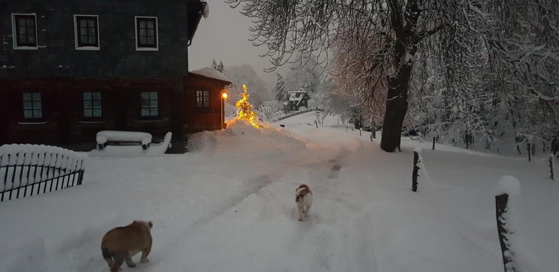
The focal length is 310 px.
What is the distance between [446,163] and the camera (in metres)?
13.1

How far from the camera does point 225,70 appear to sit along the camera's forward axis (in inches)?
2923

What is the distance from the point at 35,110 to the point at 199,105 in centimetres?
859

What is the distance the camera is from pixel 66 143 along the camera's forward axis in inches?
605

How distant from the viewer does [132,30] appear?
50.4ft

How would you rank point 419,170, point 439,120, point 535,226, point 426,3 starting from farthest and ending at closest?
point 439,120
point 426,3
point 419,170
point 535,226

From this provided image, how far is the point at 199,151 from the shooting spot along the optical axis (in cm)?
1619

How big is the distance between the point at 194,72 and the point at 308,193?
46.5 feet

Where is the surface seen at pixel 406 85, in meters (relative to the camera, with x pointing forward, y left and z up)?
(14.11, -5.79, 2.28)

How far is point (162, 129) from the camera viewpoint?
643 inches

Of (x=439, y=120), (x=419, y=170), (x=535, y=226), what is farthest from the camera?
(x=439, y=120)

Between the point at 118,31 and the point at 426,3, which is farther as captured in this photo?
the point at 118,31

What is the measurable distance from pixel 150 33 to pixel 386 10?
11359mm

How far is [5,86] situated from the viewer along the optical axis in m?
14.8

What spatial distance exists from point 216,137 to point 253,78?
5462 centimetres

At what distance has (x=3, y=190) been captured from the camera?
19.2 feet

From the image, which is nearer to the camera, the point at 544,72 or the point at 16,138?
the point at 544,72

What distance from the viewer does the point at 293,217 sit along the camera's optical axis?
21.5 feet

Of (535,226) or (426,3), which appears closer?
(535,226)

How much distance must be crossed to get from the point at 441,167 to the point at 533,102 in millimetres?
4279

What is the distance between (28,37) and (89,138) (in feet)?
17.8

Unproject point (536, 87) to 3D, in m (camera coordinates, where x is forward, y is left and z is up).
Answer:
(11.48, -9.53, 1.81)

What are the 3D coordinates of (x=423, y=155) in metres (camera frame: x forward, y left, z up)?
(15.28, -7.12, -0.96)
